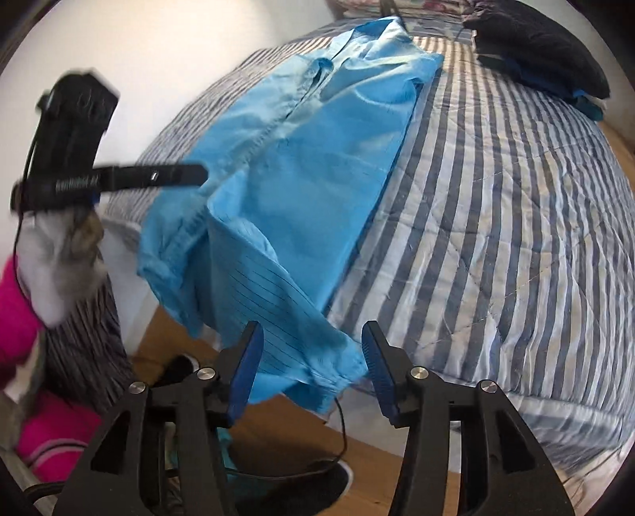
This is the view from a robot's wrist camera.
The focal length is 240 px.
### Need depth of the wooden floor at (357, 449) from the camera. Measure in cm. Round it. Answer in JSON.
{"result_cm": 38}

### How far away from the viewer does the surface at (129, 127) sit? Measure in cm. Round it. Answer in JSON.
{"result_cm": 45}

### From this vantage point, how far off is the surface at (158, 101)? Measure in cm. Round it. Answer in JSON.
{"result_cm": 48}

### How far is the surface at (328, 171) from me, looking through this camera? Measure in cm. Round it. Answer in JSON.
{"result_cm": 22}

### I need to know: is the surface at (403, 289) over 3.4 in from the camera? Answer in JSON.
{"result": true}

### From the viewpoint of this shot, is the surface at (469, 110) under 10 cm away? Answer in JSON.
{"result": false}

